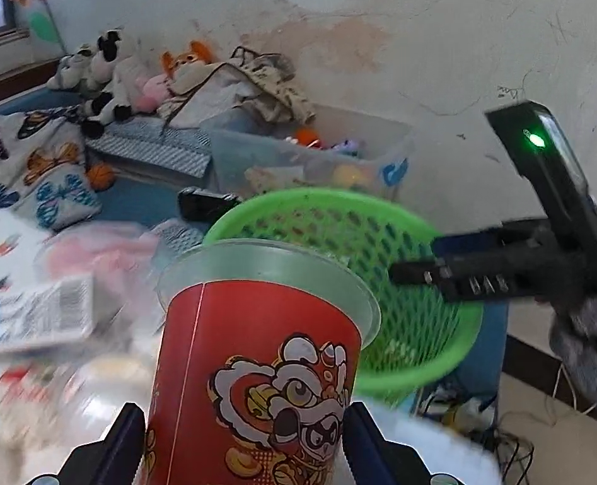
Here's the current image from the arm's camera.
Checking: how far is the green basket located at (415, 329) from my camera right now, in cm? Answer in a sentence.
The green basket located at (415, 329) lies at roughly 43.4cm from the camera.
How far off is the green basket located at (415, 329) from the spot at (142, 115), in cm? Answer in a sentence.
Taking depth into account, the spot at (142, 115) and the green basket located at (415, 329) are 105.7cm apart.
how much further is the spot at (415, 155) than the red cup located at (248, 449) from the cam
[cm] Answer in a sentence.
Seen from the camera, the spot at (415, 155) lies further off than the red cup located at (248, 449) by about 85.4cm.
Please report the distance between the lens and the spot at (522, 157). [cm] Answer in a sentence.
The spot at (522, 157) appears at a camera distance of 17.9cm.
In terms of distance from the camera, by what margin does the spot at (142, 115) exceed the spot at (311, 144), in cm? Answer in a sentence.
Behind the spot at (311, 144), at a greater camera distance, sits the spot at (142, 115), by 15.0cm.
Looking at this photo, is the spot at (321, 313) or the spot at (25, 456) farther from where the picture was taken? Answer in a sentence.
Of the pair the spot at (321, 313) and the spot at (25, 456), the one farther out is the spot at (25, 456).
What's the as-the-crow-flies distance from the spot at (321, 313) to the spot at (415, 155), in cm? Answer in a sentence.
The Euclidean distance from the spot at (321, 313) to the spot at (415, 155) measures 91.5cm.
